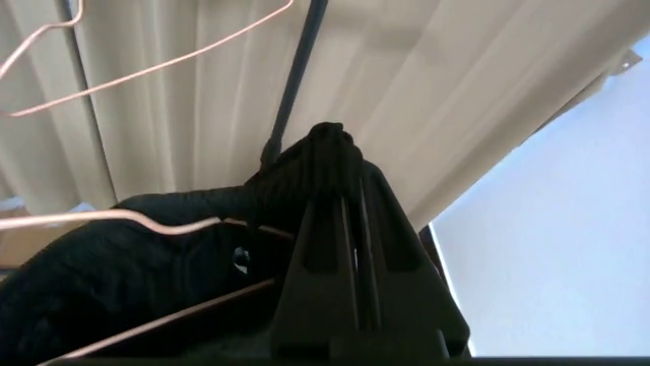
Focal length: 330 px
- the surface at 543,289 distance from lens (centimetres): 102
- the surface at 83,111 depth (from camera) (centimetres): 83
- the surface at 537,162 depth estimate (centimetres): 104
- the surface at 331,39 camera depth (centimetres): 75
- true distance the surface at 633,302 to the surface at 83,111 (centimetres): 147
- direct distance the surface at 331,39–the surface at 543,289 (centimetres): 98
